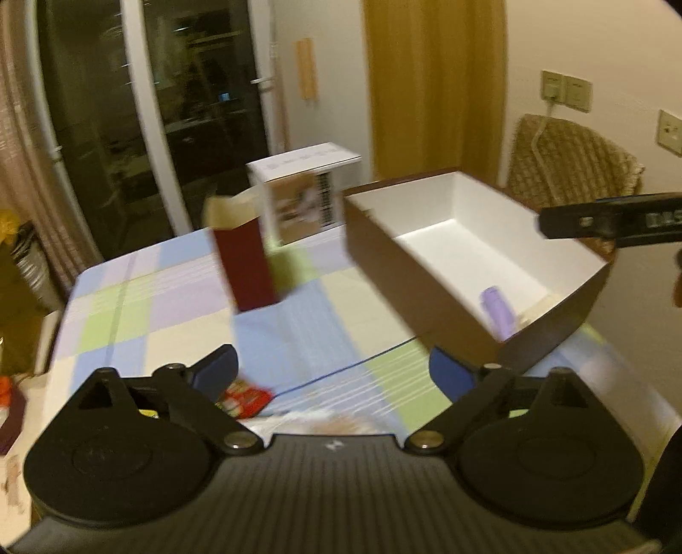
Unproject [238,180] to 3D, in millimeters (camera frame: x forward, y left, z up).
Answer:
(1763, 566, 540)

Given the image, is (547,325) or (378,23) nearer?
(547,325)

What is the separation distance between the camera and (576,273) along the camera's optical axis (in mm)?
359

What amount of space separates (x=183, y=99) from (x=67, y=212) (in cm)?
85.3

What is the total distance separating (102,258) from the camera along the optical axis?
150.9cm

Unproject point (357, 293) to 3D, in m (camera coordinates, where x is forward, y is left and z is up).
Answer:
(0.468, -0.034, -0.033)

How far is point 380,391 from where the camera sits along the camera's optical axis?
336 mm

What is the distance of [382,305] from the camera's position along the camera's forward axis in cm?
44.4

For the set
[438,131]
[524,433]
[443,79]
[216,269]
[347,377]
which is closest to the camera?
[524,433]

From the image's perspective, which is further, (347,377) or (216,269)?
(216,269)

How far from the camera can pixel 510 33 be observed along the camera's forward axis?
0.65 meters

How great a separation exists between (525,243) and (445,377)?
42.6 centimetres

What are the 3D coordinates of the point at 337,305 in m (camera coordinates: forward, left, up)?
(0.452, -0.003, -0.048)

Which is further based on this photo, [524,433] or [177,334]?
[177,334]

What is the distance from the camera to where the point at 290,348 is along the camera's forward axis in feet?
1.30

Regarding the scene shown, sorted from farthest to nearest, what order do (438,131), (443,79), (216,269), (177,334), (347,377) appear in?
(438,131) → (443,79) → (216,269) → (177,334) → (347,377)

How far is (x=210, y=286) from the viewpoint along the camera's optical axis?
1.663 feet

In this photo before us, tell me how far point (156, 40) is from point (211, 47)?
1.034 feet

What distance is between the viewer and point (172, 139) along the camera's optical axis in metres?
1.44

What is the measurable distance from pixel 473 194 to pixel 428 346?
314 millimetres

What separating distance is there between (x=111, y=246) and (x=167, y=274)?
1482 millimetres

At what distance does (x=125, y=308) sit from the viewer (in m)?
0.47

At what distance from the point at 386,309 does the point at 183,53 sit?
1683 millimetres
